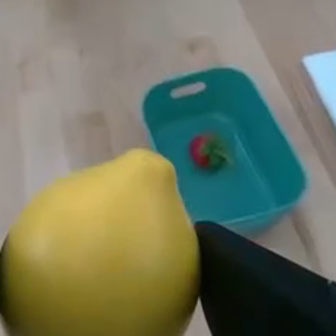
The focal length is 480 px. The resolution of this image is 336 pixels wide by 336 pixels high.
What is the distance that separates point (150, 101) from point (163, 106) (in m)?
0.02

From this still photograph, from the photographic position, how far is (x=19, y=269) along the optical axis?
86 millimetres

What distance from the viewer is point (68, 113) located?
52.0 cm

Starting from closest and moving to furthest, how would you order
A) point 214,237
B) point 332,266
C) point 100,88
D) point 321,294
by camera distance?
1. point 321,294
2. point 214,237
3. point 332,266
4. point 100,88

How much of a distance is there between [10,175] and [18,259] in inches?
16.23

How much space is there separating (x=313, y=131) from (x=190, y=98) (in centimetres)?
12.3

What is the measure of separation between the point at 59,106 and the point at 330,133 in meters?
0.28

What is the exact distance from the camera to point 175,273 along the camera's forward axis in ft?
0.30

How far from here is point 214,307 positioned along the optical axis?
10.0 centimetres

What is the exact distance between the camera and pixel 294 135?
0.50 m

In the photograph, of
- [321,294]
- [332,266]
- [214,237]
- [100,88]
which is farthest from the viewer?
[100,88]

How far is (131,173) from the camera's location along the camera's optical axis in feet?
0.31

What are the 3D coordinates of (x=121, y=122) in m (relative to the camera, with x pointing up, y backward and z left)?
(0.049, -0.513, 0.052)

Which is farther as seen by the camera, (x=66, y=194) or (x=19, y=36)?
(x=19, y=36)

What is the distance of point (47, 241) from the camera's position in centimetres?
8.6

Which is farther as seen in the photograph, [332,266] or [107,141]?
[107,141]

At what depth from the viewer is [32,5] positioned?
0.62 m

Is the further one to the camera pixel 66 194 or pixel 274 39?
pixel 274 39

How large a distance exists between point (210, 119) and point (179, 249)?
415mm

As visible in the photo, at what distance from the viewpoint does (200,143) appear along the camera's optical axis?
467 mm

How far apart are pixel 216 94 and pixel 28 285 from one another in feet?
1.37

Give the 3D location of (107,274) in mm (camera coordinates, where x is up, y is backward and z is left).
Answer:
(-19, -84, 11)

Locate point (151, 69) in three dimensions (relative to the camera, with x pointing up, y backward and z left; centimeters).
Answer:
(11.3, -55.2, 2.1)
